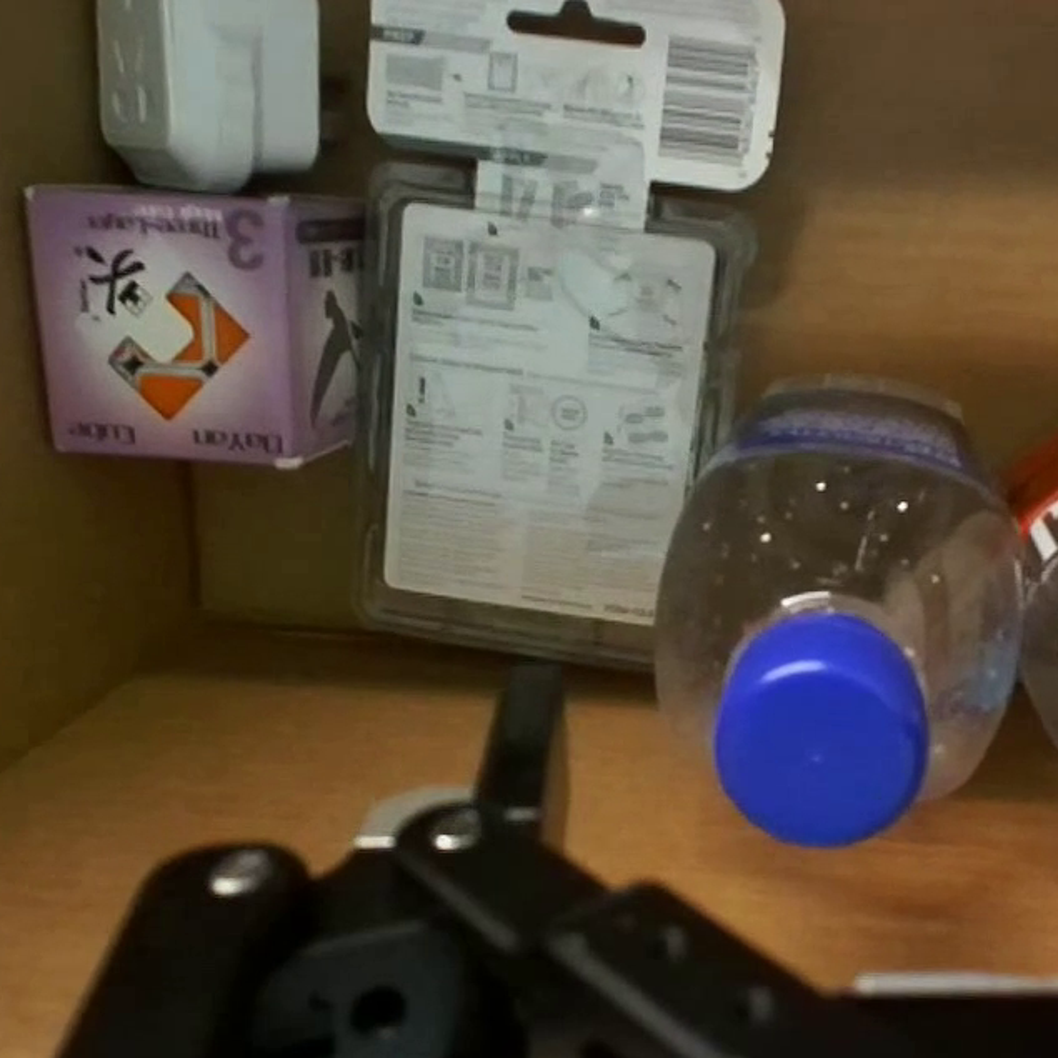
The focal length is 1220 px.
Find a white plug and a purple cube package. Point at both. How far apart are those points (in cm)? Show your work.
White plug: pixel (205, 60), depth ≈ 26.8 cm
Purple cube package: pixel (197, 285), depth ≈ 27.7 cm
Offset in the image plane ≈ 4.8 cm
Depth offset = 27.7 − 26.8 = 0.9 cm
Distance = √(offset in the image plane² + depth offset²) = √(4.8² + 0.9²) = 4.9 cm
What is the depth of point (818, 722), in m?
0.160
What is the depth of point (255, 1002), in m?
0.097
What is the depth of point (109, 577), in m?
0.323
